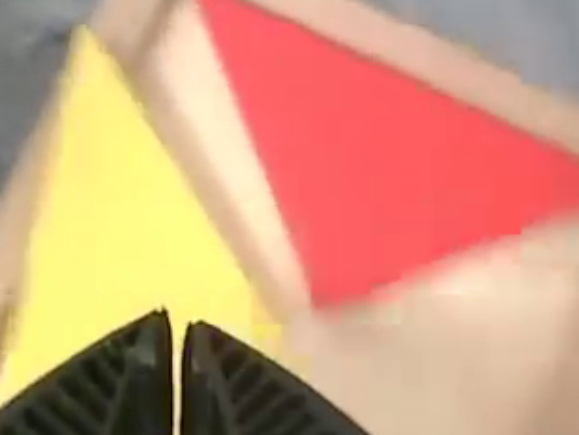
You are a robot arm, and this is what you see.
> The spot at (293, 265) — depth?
I'd estimate 17.1 cm.
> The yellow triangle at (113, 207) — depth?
I'd estimate 16.4 cm.
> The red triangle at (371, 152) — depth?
I'd estimate 16.9 cm.
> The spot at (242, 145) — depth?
I'd estimate 17.4 cm.
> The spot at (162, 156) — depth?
I'd estimate 16.6 cm.
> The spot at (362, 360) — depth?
I'd estimate 16.9 cm.
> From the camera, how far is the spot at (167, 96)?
Approximately 17.4 cm.
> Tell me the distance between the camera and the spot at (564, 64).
Its depth is about 18.4 cm.
